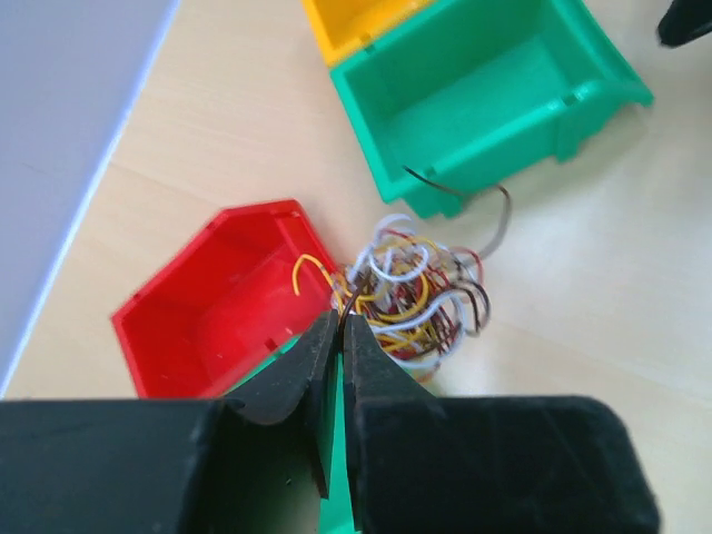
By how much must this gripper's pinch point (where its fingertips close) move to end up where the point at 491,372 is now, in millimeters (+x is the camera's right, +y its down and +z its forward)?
(100, 54, 161)

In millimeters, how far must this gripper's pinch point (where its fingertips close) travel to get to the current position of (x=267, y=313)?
255

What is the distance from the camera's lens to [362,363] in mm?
96

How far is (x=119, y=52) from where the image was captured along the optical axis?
50.4 centimetres

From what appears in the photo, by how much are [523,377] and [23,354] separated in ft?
1.845

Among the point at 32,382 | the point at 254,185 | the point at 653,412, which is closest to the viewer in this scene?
the point at 653,412

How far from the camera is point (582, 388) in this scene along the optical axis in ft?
0.940

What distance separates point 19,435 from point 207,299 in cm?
38.8

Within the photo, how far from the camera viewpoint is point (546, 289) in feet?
1.006

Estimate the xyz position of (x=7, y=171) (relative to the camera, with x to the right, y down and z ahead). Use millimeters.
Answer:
(-369, -106, 451)

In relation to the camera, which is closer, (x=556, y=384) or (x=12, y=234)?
(x=556, y=384)

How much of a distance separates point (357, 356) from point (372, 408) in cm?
6.8

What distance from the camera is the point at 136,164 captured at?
1.654 ft

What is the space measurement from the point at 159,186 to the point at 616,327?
0.458 meters

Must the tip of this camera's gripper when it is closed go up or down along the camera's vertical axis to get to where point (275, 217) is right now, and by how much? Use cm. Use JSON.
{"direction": "up", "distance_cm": 6.2}

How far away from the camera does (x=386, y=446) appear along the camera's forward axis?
0.031m

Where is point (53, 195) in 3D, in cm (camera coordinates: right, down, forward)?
(-35.3, -9.0, 49.8)

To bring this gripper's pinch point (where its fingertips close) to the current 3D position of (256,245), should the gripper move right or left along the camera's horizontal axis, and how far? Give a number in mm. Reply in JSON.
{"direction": "left", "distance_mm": 83}

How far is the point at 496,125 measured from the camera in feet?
1.112

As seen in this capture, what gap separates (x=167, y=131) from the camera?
494mm

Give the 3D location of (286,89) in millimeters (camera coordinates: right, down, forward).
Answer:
(-73, -185, 436)

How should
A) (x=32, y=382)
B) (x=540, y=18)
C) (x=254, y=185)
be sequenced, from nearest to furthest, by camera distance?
(x=540, y=18) < (x=254, y=185) < (x=32, y=382)

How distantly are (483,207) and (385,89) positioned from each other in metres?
0.120

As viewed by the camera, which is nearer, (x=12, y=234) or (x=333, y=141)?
(x=333, y=141)

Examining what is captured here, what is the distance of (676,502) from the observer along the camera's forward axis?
0.256 metres

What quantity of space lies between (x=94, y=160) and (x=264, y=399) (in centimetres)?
56.5

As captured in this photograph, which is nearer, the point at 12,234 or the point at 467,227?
the point at 467,227
